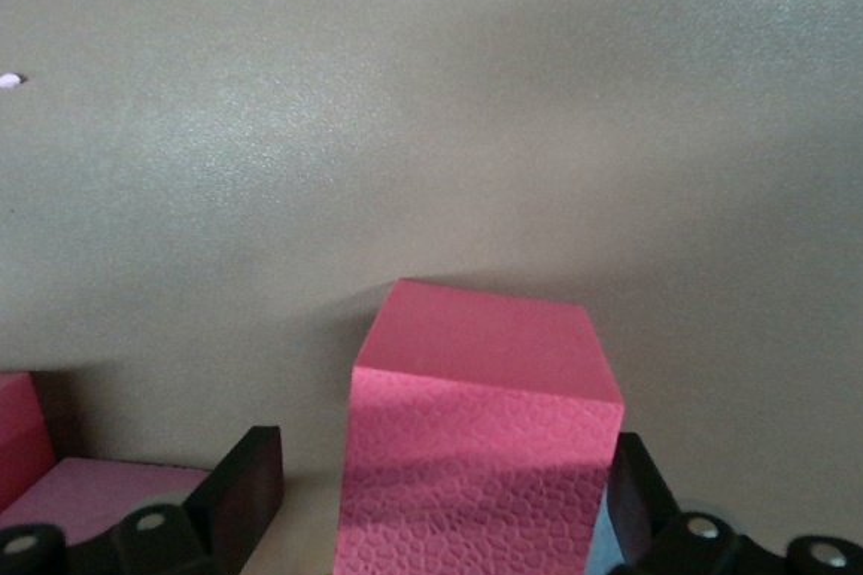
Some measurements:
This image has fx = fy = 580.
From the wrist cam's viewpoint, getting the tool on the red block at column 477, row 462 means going up.
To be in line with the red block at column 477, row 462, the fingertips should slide 1.0 cm right.
